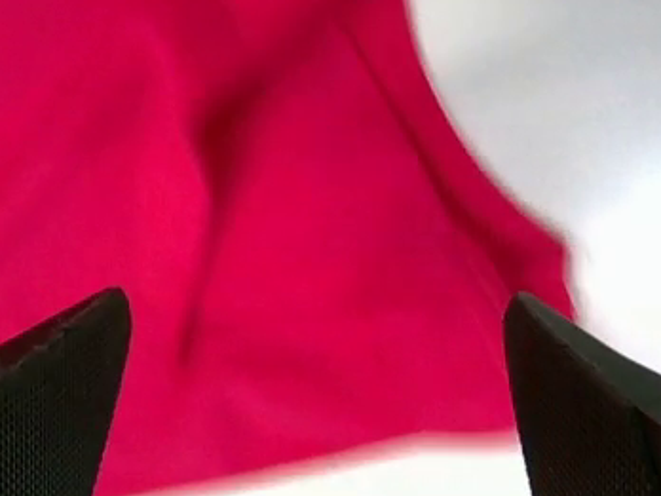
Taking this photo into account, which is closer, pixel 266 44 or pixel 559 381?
pixel 559 381

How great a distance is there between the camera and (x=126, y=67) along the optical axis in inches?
9.05

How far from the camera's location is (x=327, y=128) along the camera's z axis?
23.1 cm

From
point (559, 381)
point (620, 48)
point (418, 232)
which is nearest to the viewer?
point (559, 381)

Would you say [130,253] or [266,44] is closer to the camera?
[266,44]

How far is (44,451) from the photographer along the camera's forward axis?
0.111 meters

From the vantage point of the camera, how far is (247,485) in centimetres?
29.9

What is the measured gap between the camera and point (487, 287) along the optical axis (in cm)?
24.6

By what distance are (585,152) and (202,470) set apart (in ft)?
0.608

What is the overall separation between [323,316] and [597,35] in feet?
0.413

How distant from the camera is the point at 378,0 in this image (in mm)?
214

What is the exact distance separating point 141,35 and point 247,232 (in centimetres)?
7.1

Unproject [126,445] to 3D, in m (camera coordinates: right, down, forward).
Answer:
(-0.078, 0.075, 0.289)

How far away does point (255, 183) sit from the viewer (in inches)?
9.47

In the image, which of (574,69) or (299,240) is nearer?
(574,69)

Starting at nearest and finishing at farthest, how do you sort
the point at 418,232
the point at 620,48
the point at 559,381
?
the point at 559,381, the point at 620,48, the point at 418,232

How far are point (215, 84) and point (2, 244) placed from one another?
0.096 m

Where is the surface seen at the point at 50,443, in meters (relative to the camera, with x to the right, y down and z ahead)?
(-0.042, 0.029, 0.113)

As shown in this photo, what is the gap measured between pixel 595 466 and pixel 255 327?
0.178 m

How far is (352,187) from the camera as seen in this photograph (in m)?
0.239

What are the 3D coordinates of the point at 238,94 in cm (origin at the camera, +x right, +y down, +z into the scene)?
(-2.8, -4.8, 22.9)

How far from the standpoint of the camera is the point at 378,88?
0.735ft

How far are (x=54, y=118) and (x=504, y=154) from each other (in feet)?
0.474
